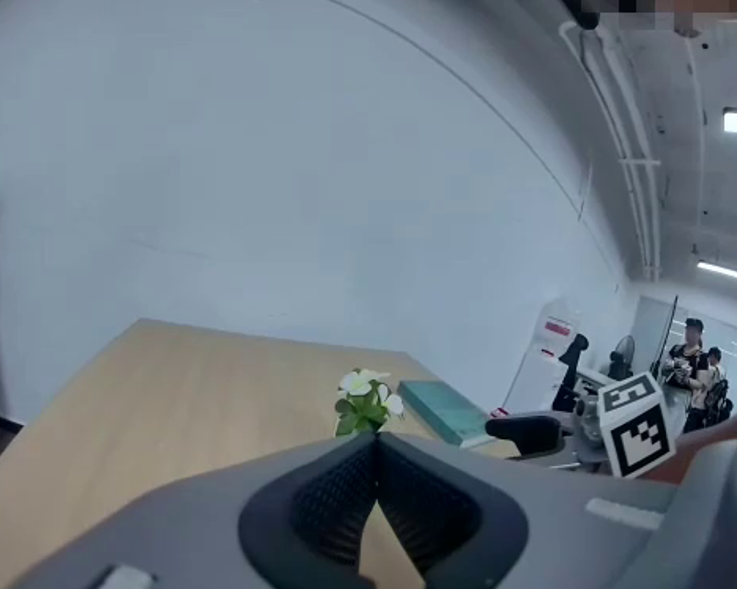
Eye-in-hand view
**Question:** Looking at this photo, what's the depth of the plant at (x=366, y=399)?
[A] 31 cm
[B] 16 cm
**Answer:** A

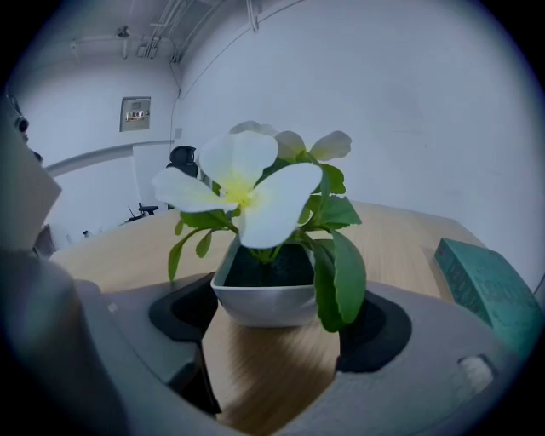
**Question:** Looking at this photo, what's the depth of the point at (x=362, y=140)?
[A] 76 cm
[B] 23 cm
[C] 42 cm
**Answer:** C

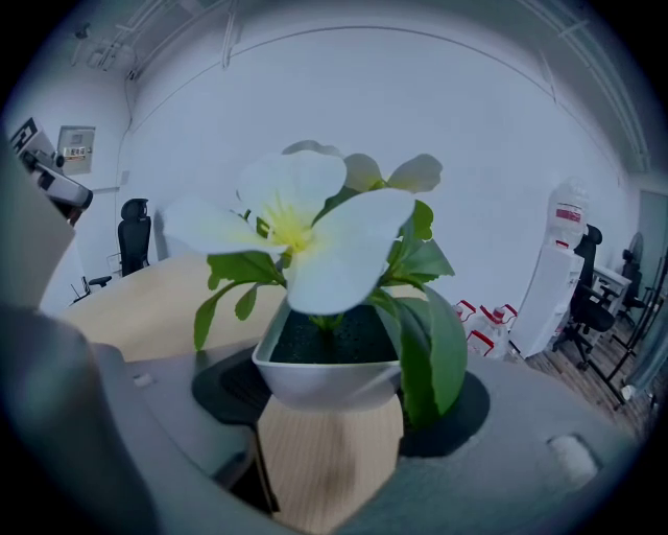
**Question:** Looking at this photo, what's the depth of the point at (x=240, y=158)?
[A] 72 cm
[B] 109 cm
**Answer:** A

